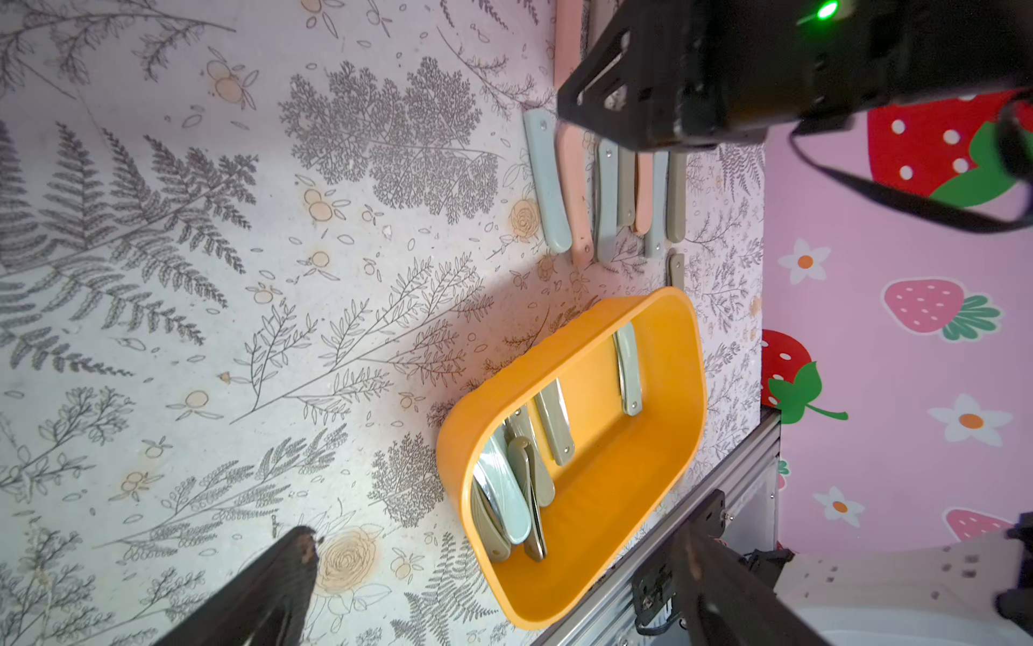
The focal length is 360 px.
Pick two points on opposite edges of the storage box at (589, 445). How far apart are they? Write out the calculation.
Actual span ≈ 16.9 cm
Opposite edges: (523, 355), (644, 521)
Apparent span = sqrt((644 - 523)^2 + (521 - 355)^2) = 205 px
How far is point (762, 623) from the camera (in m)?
0.065
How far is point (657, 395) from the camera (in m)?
0.369
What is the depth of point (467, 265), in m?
0.253
